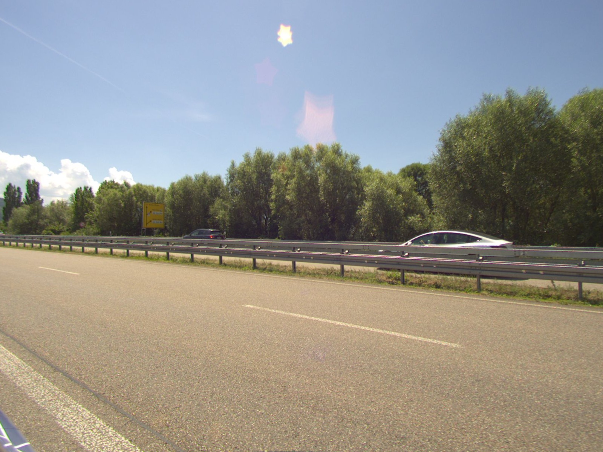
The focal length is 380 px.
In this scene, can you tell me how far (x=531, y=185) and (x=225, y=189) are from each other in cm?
2948

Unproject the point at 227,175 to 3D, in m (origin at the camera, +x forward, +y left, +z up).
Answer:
(42.98, 8.48, 5.61)

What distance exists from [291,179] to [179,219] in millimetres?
22195

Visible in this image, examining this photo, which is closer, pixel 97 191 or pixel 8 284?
pixel 8 284

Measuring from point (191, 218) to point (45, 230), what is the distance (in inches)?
1814

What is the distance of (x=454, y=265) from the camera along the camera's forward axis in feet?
31.3

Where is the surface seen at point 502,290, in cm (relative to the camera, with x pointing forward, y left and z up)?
(881, -463, -146)

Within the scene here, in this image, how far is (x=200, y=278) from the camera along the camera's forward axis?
11205 mm

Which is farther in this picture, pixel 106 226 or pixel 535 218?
pixel 106 226

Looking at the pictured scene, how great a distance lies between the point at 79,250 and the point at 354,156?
77.2 feet

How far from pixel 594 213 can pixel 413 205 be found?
12.7 m

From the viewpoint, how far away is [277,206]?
3436 centimetres

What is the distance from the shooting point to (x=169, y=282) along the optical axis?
10.5 m

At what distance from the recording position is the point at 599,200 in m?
23.2

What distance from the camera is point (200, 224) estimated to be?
1986 inches

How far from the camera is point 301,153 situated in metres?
33.4

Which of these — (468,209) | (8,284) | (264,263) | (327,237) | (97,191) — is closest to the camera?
(8,284)

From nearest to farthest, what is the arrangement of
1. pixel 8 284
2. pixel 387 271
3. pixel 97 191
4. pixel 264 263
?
pixel 8 284 → pixel 387 271 → pixel 264 263 → pixel 97 191

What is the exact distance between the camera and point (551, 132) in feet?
82.9

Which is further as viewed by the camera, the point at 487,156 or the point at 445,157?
the point at 445,157

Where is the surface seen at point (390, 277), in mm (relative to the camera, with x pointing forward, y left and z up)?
(11455, -2677, -1507)

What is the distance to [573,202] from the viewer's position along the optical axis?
22499 mm

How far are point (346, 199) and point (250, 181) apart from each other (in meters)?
10.9
